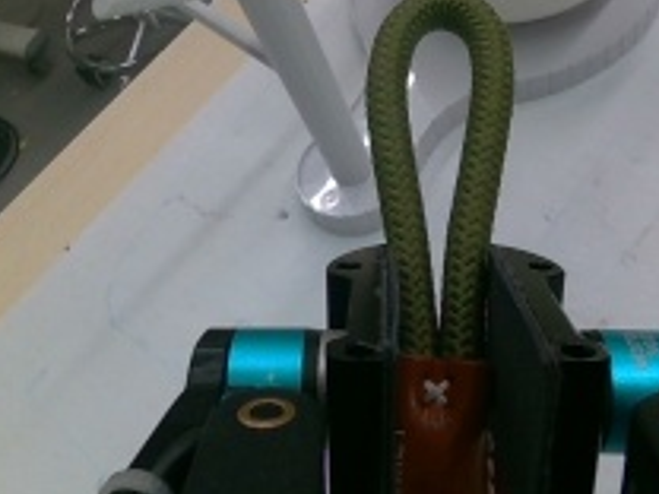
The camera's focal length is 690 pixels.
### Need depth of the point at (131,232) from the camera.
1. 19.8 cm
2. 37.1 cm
2

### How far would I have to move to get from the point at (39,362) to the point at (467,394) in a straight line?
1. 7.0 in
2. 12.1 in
2

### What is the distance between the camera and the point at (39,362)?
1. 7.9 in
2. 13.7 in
2

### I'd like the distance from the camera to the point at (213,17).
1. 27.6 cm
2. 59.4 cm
1

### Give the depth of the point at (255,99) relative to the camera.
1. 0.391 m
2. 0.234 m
1

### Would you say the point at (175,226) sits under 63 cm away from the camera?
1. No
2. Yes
2

